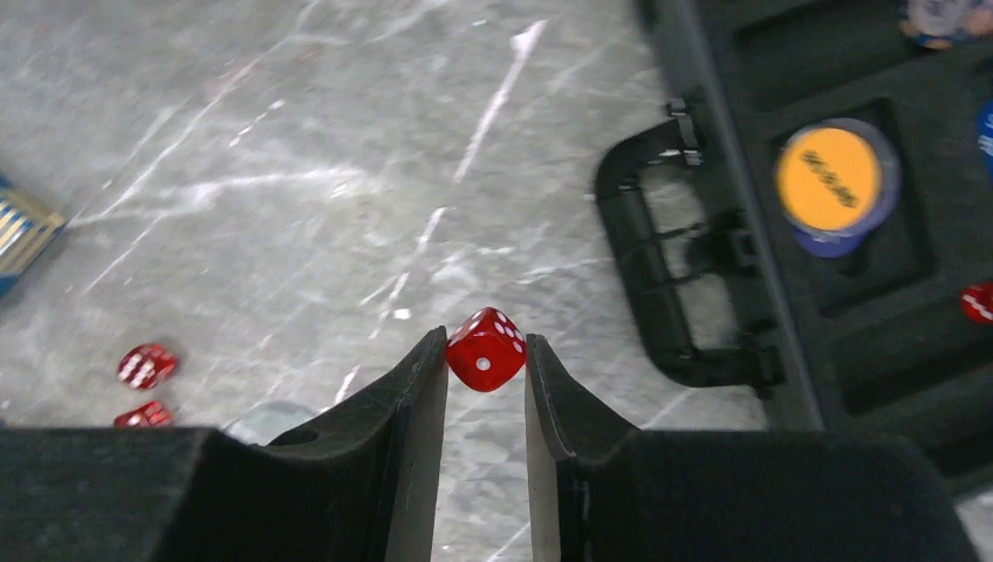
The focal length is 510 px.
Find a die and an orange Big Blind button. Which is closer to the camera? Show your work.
Die: pixel (484, 351), depth ≈ 14.1 cm
Orange Big Blind button: pixel (829, 176), depth ≈ 23.8 cm
Depths: 14.1 < 23.8
Answer: die
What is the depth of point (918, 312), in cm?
27.2
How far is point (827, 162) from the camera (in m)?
0.238
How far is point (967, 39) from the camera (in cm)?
24.0
